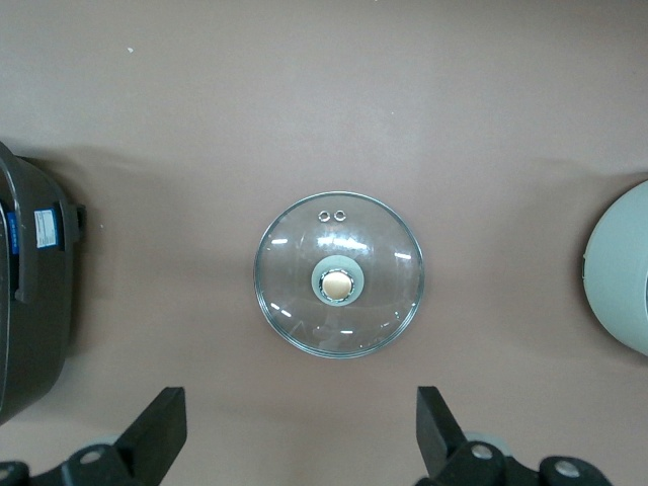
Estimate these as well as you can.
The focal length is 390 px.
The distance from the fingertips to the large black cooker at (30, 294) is 390 millimeters.
